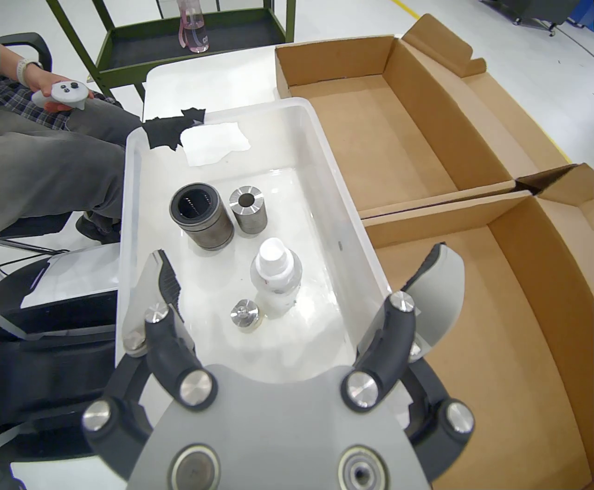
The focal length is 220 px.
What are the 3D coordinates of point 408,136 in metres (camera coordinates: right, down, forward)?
(0.193, -0.159, 0.346)

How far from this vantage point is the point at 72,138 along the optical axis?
1.348 ft

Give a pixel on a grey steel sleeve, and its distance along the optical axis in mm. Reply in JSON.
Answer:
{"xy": [249, 208], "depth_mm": 242}

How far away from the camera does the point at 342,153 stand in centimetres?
33.4

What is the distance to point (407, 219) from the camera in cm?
21.4

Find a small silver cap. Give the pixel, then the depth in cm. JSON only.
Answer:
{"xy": [244, 315], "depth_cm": 20.2}

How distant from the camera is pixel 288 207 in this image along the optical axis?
30.0cm

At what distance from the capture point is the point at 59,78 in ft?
1.409

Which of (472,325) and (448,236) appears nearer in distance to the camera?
(472,325)

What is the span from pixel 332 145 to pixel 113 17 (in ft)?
9.181

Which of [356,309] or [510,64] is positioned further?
[510,64]

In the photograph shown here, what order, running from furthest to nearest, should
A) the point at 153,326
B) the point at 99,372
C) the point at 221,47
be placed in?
the point at 221,47 → the point at 99,372 → the point at 153,326

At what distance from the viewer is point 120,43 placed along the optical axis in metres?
0.819

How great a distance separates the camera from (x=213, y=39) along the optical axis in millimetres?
828

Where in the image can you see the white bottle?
(277,278)

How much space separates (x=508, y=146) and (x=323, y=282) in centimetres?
31.0

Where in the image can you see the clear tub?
[325,152]

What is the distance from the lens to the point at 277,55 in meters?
0.344

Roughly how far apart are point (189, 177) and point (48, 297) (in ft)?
1.617

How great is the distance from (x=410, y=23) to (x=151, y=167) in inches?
104.27

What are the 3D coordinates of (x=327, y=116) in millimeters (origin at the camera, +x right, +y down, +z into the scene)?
(65, -198, 365)
